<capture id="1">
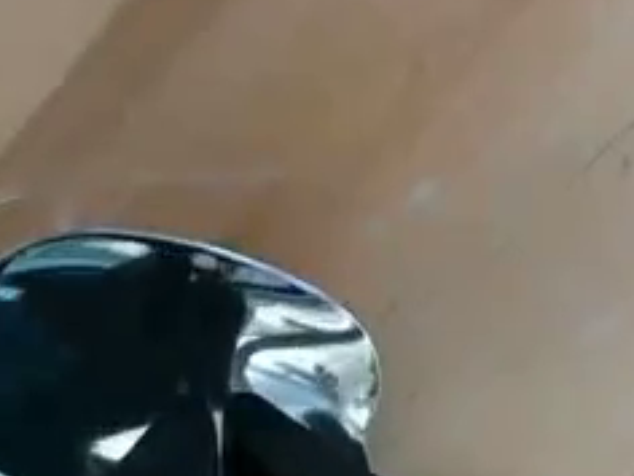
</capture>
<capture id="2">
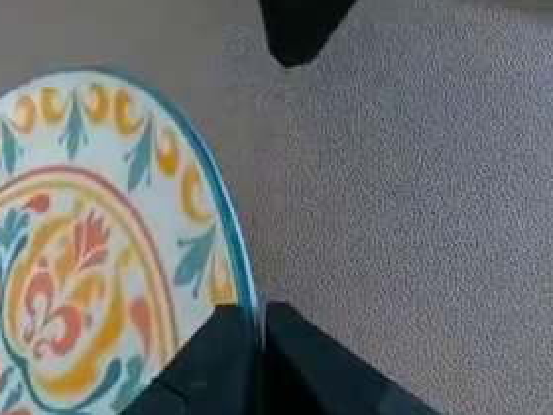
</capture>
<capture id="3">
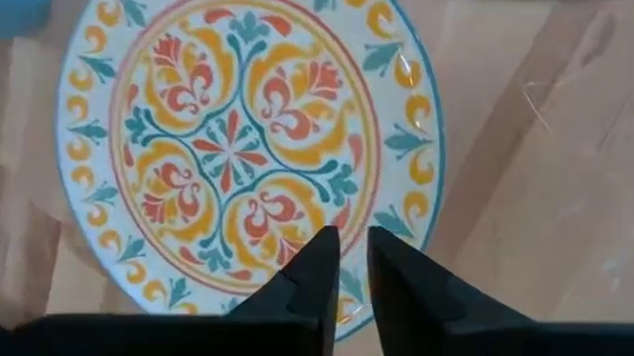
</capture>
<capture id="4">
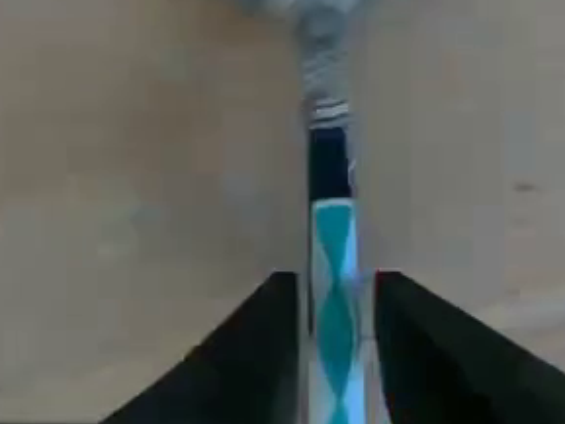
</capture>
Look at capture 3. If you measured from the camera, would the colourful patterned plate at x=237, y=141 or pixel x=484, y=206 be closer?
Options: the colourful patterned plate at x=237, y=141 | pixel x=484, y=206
pixel x=484, y=206
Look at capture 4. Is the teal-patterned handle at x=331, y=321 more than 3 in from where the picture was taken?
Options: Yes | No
Yes
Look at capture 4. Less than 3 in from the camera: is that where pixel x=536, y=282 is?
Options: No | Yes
No
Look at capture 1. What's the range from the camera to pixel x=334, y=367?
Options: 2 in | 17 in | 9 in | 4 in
4 in
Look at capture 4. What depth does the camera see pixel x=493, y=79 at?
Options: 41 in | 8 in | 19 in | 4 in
4 in
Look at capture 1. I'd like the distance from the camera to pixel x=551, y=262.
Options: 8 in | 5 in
5 in
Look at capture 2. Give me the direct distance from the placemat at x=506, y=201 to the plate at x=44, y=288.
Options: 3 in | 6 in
6 in
